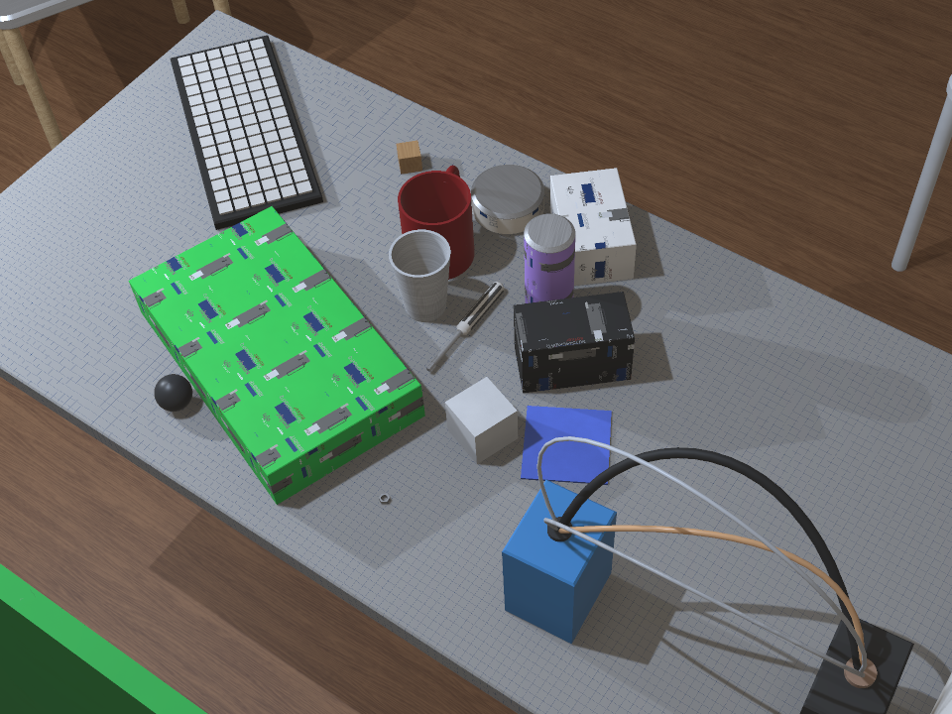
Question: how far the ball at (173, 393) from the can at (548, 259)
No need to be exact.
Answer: 0.4 meters

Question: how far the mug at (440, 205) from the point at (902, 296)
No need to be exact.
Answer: 1.3 meters

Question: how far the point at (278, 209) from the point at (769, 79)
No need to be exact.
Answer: 1.6 meters

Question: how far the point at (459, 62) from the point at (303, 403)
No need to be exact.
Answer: 1.7 meters

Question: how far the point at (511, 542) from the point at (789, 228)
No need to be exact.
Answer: 1.6 meters

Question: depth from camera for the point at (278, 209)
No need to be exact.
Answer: 1.6 meters

